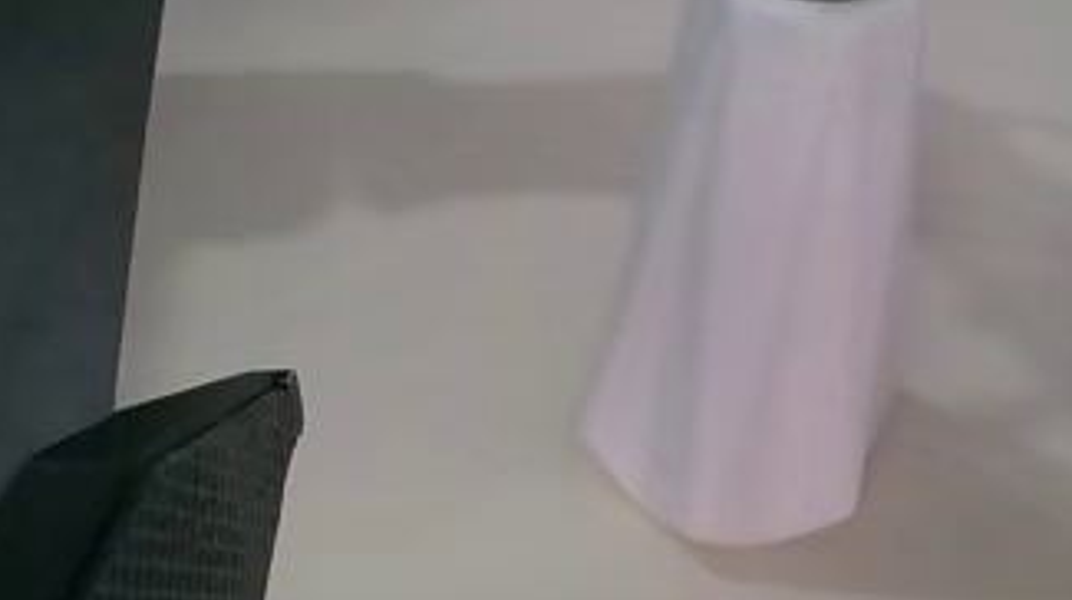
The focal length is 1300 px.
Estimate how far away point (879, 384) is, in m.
0.291
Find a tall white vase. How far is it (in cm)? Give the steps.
Location: (743, 387)
Endpoints: (640, 204), (902, 270)
Apparent span = √((902 - 640)² + (270 - 204)²) = 270 px
Physical span ≈ 5.6 cm
Depth = focal length · physical span / apparent span = 1300 · 5.6 / 270 = 27.0 cm
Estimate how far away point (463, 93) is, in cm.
45.1
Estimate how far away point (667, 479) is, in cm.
30.8
